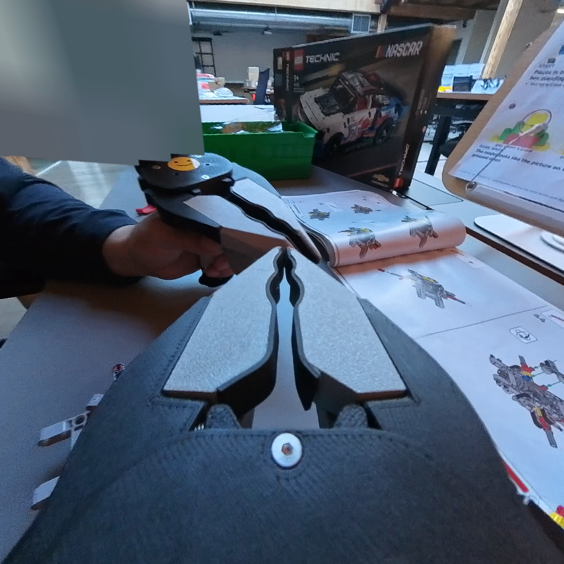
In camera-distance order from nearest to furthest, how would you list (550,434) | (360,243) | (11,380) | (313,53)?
(550,434)
(11,380)
(360,243)
(313,53)

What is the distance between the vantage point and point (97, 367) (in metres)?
0.22

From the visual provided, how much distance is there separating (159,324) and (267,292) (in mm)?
196

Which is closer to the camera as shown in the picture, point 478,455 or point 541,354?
point 478,455

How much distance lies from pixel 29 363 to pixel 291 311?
22.9cm

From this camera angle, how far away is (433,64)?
41.9cm

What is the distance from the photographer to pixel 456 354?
0.714ft

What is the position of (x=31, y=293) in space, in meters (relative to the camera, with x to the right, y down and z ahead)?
(-0.314, 0.014, 0.327)

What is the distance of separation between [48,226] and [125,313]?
121 mm

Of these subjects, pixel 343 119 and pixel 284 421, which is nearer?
pixel 284 421

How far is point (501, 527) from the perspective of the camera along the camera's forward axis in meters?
0.04

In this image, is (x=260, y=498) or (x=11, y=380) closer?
(x=260, y=498)

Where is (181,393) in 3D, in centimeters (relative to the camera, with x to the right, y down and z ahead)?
(-2.5, 2.8, 6.5)

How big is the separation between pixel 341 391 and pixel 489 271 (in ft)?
1.13

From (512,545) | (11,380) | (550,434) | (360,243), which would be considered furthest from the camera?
(360,243)

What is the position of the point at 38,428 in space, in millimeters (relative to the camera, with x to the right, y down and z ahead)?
(-165, 99, 180)

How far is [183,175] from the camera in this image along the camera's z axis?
20.2 cm

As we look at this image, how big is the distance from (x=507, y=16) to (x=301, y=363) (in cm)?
774.7

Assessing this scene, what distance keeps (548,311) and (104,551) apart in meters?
0.37

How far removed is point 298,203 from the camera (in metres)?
0.49

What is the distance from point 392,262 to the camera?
324 mm

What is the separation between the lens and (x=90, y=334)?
0.800ft

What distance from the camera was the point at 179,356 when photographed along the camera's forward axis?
74mm
